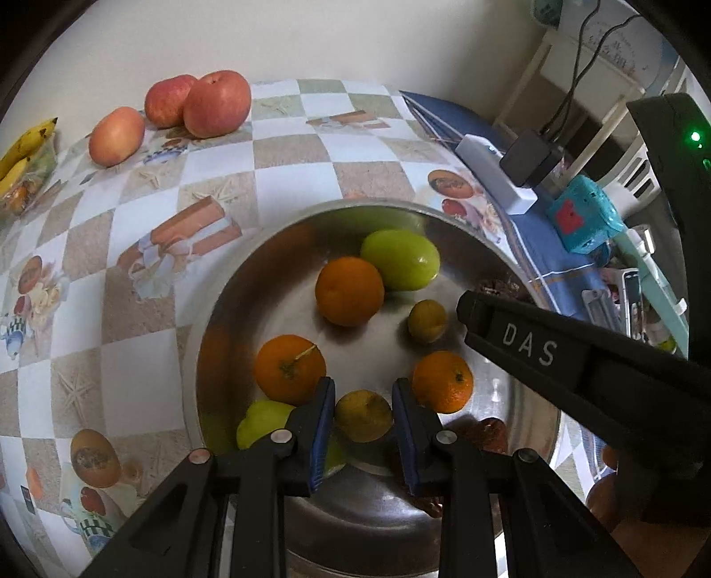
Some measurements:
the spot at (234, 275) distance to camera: 13.0 cm
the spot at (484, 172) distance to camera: 26.5 cm
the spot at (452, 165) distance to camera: 24.6 cm
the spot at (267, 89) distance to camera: 26.3 cm
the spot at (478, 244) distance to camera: 18.2 cm
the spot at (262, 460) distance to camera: 6.4 cm
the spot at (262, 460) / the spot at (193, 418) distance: 5.7 cm
